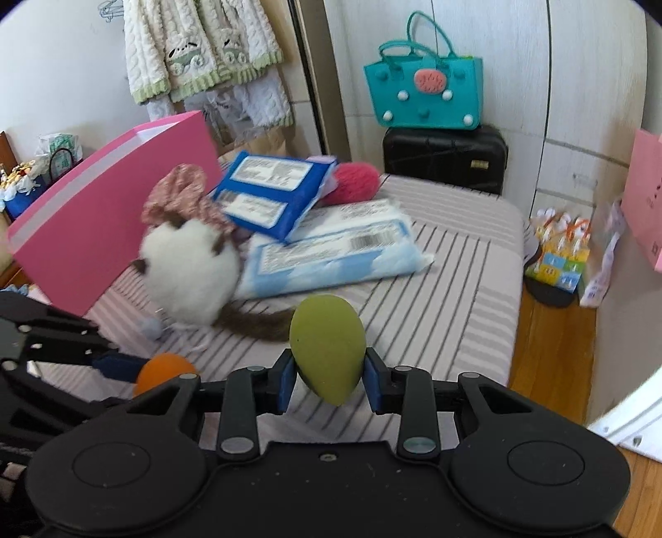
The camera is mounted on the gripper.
I need to know if the point at (211, 114) is closer than 300 cm to the camera.
A. Yes B. No
-> A
Can you tell how far the point at (334, 50) is from the camera?
A. 39.7 cm B. 80.9 cm
-> B
The point at (513, 66) or the point at (142, 339): which one is nearer the camera?
A. the point at (513, 66) B. the point at (142, 339)
-> B
Please compare the point at (269, 115) and the point at (367, 434) and say which is nearer to the camera.
A. the point at (367, 434) B. the point at (269, 115)
-> A
At what distance from the camera does the point at (357, 241) appear?
A. 22.6 cm B. 49.5 cm C. 33.5 cm D. 15.3 cm
-> A
If you measured straight from the point at (513, 66) to the point at (357, 241) with a ruler, what would you get?
A. 87.5 cm B. 51.4 cm C. 149.2 cm
-> A
Distance of the point at (211, 114) relative to the point at (334, 50)?
A. 54.8 cm B. 84.0 cm C. 23.3 cm D. 35.7 cm
-> B
